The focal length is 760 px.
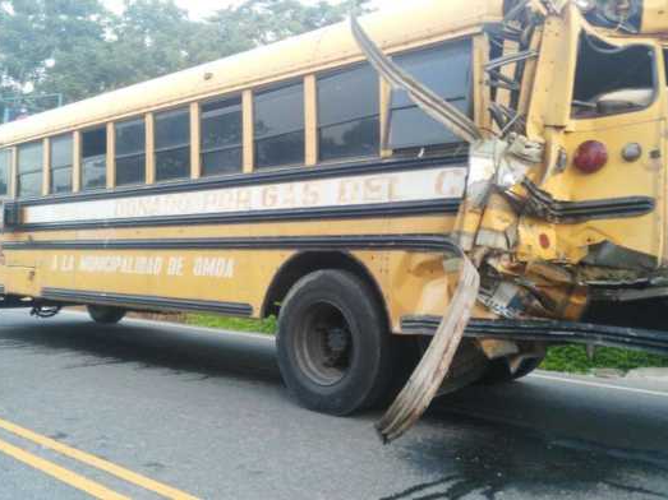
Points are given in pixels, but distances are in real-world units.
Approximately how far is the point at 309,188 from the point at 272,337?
460 centimetres

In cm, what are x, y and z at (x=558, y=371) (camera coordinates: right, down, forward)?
(225, 122, 756)

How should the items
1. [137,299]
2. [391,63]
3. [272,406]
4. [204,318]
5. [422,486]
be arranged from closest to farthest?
[422,486] < [391,63] < [272,406] < [137,299] < [204,318]

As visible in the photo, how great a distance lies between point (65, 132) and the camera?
7956 mm

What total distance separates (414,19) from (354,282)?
5.81 feet

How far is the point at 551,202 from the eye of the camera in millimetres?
4231

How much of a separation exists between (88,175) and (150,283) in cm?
161

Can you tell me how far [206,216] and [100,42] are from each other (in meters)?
26.3

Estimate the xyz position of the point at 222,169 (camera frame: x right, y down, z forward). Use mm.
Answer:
(-915, -668, 6241)

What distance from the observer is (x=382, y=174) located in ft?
16.6

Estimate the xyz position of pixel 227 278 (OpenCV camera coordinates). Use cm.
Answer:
(-85, 23, 605)

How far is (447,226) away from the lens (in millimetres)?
4615

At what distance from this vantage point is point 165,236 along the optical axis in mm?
6738

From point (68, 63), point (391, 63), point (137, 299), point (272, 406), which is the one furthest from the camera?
point (68, 63)

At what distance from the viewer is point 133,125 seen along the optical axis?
7.10 metres

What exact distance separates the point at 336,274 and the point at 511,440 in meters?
1.57

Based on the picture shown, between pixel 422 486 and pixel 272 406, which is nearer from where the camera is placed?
pixel 422 486

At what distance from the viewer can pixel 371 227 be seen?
5085 mm

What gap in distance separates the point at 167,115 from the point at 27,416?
2890 mm

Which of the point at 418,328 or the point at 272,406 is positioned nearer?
the point at 418,328

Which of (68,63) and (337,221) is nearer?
(337,221)

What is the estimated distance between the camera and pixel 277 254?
5.66 metres

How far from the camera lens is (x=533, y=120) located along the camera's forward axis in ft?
14.0
